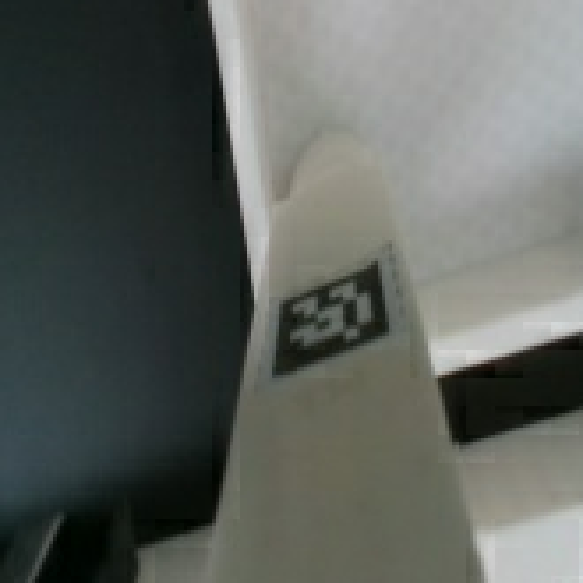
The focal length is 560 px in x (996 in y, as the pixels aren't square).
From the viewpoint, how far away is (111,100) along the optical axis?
181 millimetres

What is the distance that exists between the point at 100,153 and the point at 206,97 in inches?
1.42

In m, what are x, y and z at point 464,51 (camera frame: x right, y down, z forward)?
(0.055, -0.043, 0.172)

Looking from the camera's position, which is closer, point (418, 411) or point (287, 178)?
point (418, 411)

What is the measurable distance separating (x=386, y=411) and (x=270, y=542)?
0.021m

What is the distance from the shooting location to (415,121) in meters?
0.177

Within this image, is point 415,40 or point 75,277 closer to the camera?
point 415,40

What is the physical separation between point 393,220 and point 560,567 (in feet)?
0.323

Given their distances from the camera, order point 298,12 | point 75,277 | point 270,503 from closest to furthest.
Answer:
point 270,503 < point 298,12 < point 75,277

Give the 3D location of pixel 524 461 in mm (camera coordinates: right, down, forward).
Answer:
(81, 33, 190)

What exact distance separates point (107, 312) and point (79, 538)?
0.120 metres

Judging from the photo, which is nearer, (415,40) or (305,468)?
(305,468)

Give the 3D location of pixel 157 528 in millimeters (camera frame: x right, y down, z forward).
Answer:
(-50, 50, 215)

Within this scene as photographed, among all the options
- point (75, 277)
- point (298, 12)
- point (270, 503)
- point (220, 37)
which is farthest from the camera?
point (75, 277)

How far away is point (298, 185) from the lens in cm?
16.8

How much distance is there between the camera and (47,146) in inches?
7.28

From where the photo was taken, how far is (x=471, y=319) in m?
0.166

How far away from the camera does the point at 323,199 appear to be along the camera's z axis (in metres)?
0.151

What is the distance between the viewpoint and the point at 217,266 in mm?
192

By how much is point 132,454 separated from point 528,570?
0.455ft

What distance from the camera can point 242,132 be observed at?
0.153 m

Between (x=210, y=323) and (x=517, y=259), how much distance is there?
0.347 ft

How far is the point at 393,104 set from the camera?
0.176 metres
